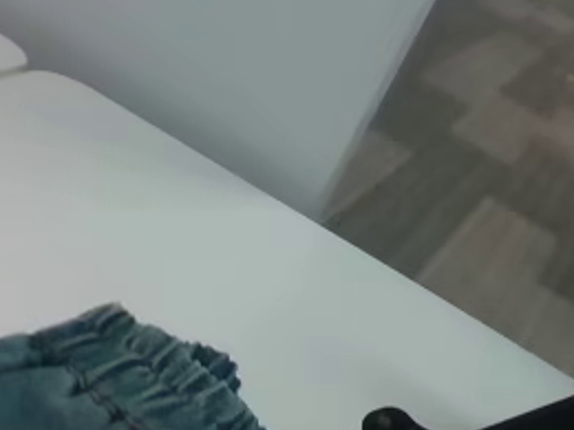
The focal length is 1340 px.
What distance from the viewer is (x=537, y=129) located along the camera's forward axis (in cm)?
381.6

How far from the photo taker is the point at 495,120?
3.72m

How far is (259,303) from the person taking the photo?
0.68 meters

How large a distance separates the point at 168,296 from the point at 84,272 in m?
0.04

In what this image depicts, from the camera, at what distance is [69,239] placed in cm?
65.6

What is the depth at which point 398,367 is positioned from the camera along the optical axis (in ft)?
2.26

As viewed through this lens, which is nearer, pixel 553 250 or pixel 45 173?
pixel 45 173

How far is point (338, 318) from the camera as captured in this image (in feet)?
2.33

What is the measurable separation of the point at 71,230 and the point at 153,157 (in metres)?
0.14

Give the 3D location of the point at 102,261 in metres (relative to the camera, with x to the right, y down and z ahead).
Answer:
(-0.088, 0.022, 0.650)

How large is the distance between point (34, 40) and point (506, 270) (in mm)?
1931

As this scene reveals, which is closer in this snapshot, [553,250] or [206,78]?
[206,78]

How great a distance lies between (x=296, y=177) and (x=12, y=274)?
0.28 meters

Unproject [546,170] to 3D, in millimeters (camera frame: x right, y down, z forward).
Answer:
(681, -116, 3498)

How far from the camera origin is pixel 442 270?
2.55m

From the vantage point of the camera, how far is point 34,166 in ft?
2.33
